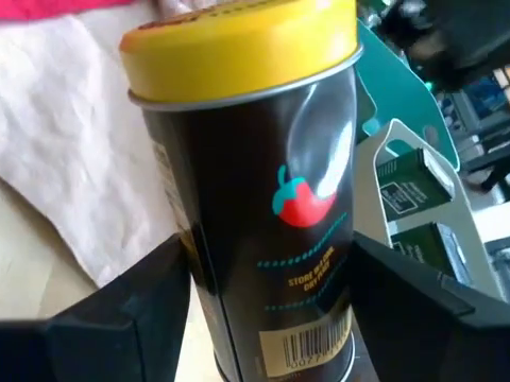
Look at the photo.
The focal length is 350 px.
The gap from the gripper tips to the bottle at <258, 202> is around 1.7 in.
